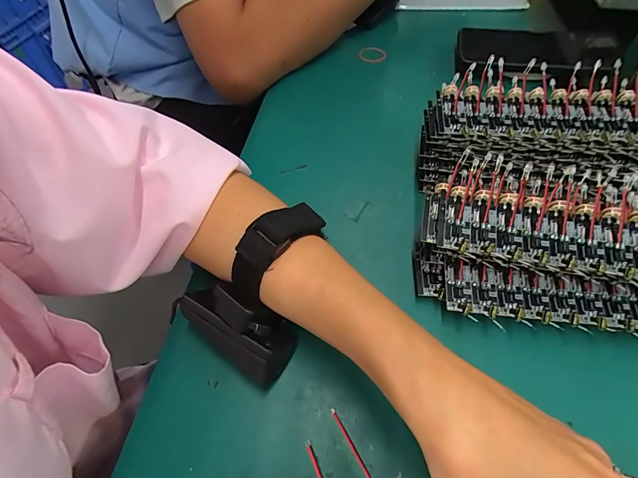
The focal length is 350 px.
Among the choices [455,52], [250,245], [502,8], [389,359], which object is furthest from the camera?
[502,8]

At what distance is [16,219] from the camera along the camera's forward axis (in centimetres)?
15.9

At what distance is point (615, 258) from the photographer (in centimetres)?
21.0

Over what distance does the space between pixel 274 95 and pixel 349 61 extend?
0.11 metres

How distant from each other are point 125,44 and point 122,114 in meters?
0.45

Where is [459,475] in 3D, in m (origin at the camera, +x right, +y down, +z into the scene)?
(0.051, 0.086, 0.126)

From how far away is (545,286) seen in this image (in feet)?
0.73

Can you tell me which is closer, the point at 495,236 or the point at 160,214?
the point at 160,214

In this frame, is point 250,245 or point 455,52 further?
point 455,52

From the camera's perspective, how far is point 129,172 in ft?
0.62

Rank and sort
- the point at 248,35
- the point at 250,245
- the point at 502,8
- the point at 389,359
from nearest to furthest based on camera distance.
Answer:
the point at 389,359
the point at 250,245
the point at 248,35
the point at 502,8

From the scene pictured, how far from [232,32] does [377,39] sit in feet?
0.62

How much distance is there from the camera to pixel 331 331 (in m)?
0.17

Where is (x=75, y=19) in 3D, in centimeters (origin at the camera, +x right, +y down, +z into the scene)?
(-36.6, -33.1, 52.3)

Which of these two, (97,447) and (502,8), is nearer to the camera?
(97,447)

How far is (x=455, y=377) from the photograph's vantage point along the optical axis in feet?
0.46

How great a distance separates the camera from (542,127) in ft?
0.80

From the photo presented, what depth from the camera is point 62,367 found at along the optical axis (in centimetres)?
18.0

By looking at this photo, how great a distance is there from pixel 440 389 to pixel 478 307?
0.10m

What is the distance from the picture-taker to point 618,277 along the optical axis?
20.8cm

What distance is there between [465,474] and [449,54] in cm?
44.3

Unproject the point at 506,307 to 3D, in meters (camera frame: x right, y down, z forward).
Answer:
(0.117, 0.043, 0.217)

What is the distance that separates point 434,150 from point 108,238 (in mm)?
237
